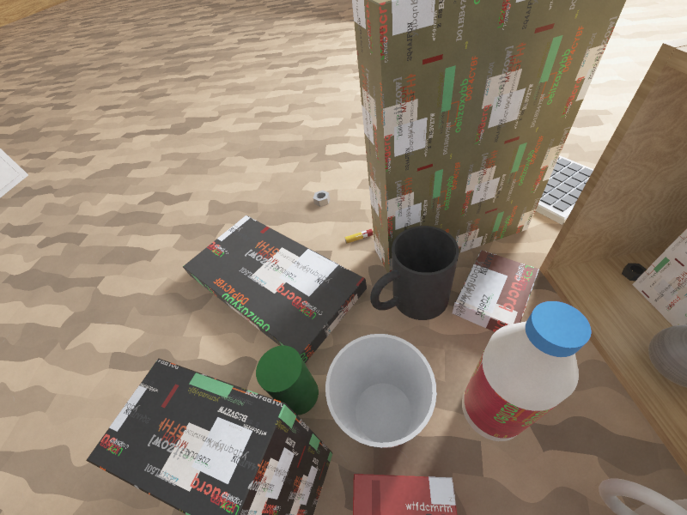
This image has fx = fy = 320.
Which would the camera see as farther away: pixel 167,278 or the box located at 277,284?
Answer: pixel 167,278
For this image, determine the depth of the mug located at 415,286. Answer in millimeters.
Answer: 341
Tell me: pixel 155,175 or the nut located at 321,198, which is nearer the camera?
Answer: nut located at 321,198
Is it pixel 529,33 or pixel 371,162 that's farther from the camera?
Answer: pixel 371,162
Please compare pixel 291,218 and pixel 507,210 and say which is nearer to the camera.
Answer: pixel 507,210
